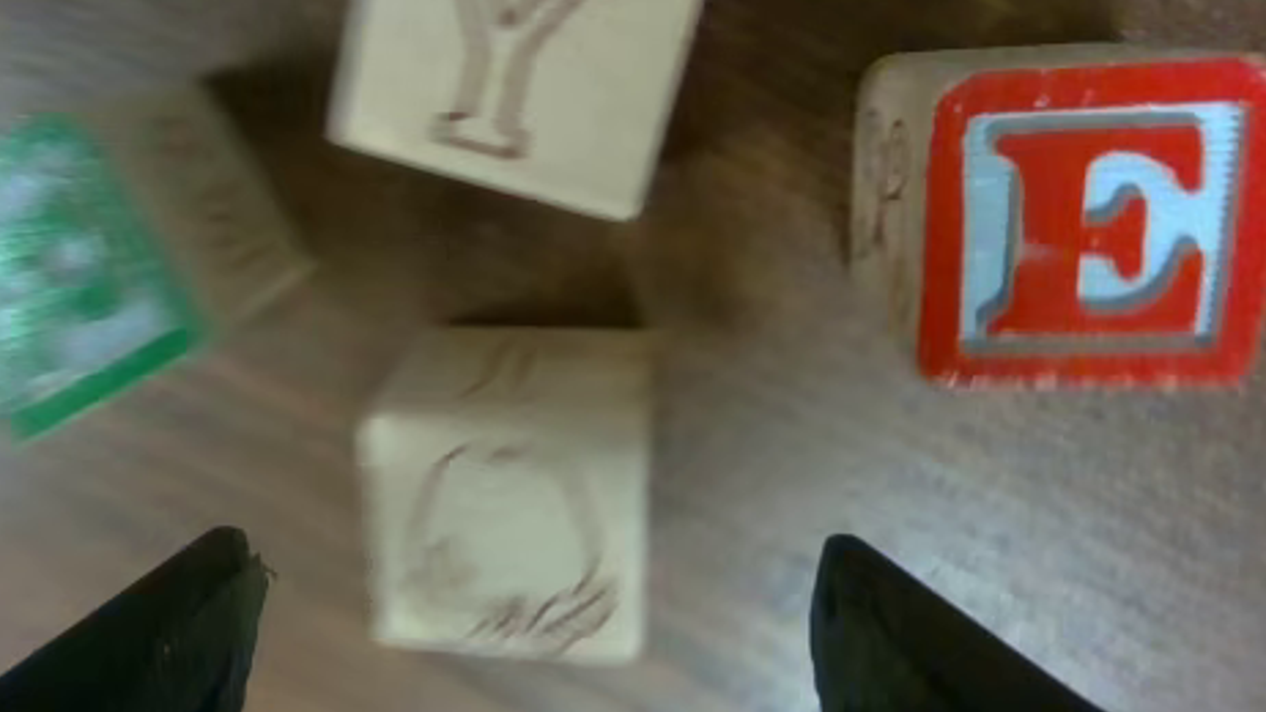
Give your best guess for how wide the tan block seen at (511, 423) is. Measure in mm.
~30 mm
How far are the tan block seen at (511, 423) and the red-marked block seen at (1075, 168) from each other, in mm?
~59 mm
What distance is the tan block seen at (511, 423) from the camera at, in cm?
~9.4 cm
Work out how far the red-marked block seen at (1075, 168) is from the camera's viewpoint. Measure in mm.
~78 mm
